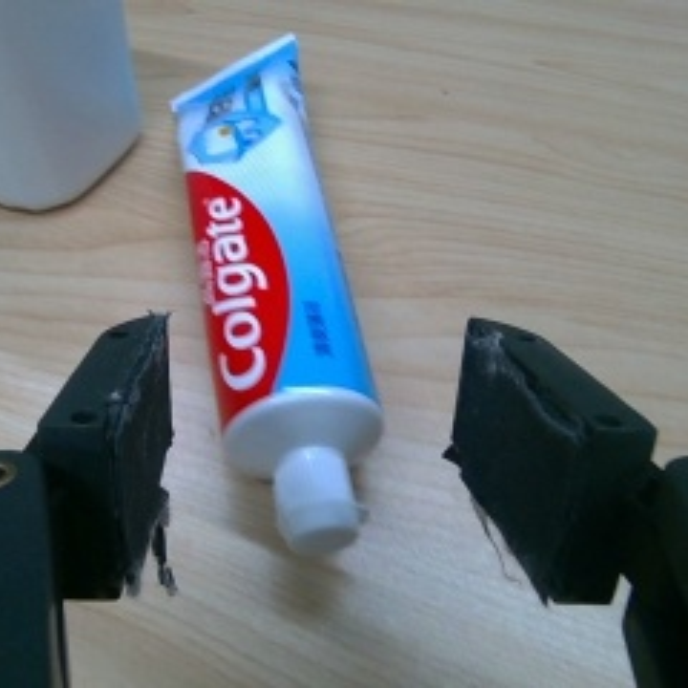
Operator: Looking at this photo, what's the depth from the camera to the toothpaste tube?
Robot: 13.1 cm
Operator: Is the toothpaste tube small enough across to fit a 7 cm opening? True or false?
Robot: true
